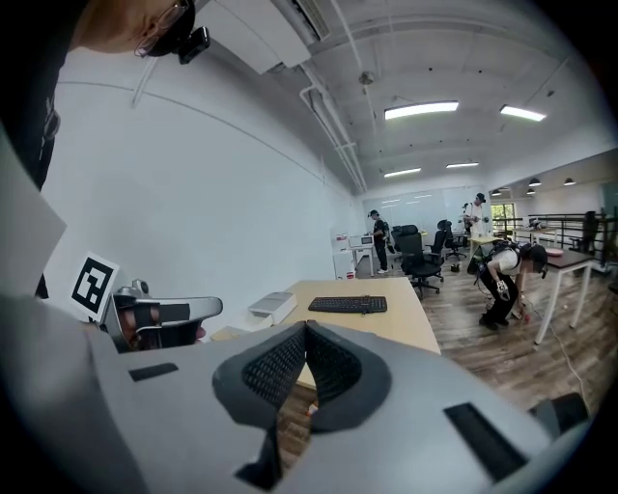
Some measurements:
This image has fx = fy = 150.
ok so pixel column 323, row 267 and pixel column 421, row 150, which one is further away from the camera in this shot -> pixel column 421, row 150
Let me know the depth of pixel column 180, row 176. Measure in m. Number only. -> 0.55
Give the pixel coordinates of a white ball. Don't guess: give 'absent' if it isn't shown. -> absent
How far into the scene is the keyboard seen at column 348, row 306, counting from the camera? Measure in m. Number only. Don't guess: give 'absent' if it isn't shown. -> 0.76
